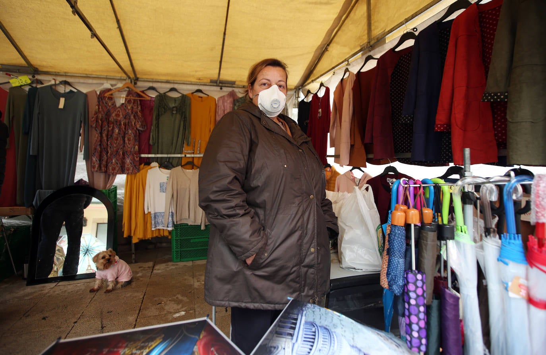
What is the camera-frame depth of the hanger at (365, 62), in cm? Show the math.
Opposite edges: (356, 74), (378, 58)
Actual size parallel to the image plane ≈ 25.9 cm
Size in the image = √((378 - 356)² + (74 - 58)²) = 27 px
Focal length ≈ 260 px
Depth = focal length × actual size / size in the image = 260 × 25.9 / 27 = 249.4 cm
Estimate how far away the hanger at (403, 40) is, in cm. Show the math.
Opposite edges: (390, 49), (416, 34)
Actual size parallel to the image plane ≈ 22.7 cm
Size in the image = √((416 - 390)² + (49 - 34)²) = 30 px
Depth = focal length × actual size / size in the image = 260 × 22.7 / 30 = 196.7 cm
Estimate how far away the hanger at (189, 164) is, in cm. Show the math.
Opposite edges: (180, 165), (198, 166)
Actual size parallel to the image plane ≈ 28.9 cm
Size in the image = √((198 - 180)² + (166 - 165)²) = 18 px
Depth = focal length × actual size / size in the image = 260 × 28.9 / 18 = 417.4 cm
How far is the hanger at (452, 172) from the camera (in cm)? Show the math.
Opposite edges: (438, 177), (463, 174)
Actual size parallel to the image plane ≈ 18.1 cm
Size in the image = √((463 - 438)² + (177 - 174)²) = 25 px
Depth = focal length × actual size / size in the image = 260 × 18.1 / 25 = 188.2 cm
